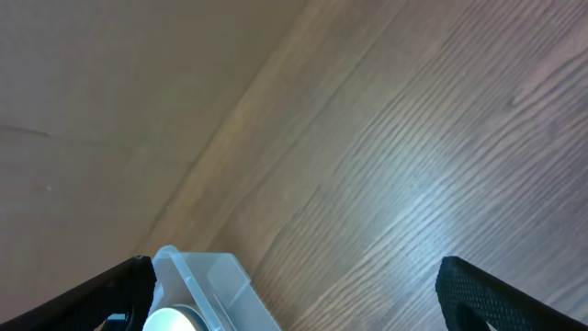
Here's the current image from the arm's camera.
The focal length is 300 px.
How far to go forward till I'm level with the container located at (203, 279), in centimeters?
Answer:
25.9 cm
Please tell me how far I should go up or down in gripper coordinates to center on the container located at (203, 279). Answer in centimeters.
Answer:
26.8 cm down
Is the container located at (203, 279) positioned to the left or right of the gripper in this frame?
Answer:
Left
